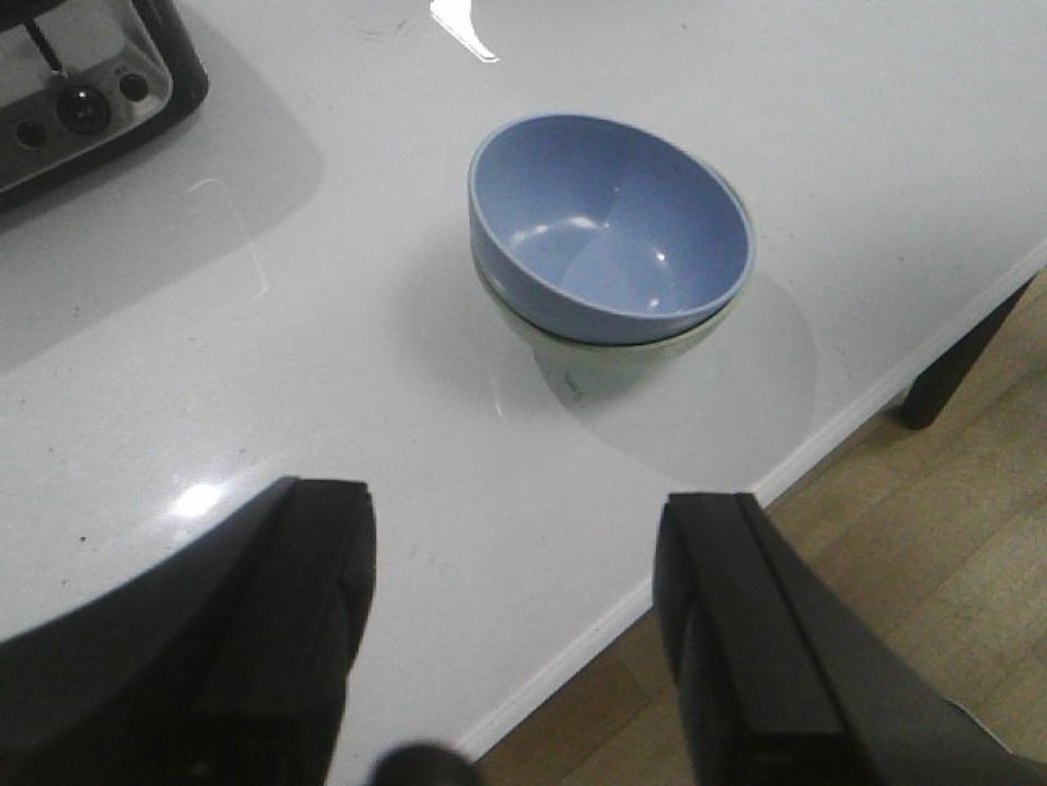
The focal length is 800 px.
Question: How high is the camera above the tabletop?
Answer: It's 14 inches up.

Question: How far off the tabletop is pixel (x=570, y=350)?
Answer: Its height is 2 inches.

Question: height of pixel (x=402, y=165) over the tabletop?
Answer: It's 0 inches up.

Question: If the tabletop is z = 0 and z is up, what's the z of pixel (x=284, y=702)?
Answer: It's 10 inches up.

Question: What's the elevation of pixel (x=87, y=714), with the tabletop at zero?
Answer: Its height is 11 inches.

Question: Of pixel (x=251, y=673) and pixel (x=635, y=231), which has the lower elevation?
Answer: Pixel (x=635, y=231) is lower.

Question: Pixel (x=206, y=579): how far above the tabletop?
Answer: It's 10 inches up.

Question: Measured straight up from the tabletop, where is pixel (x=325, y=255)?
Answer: Its height is 0 inches.

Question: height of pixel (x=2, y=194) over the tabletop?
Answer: Its height is 1 inch.

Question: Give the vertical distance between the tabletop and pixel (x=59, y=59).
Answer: Its height is 3 inches.

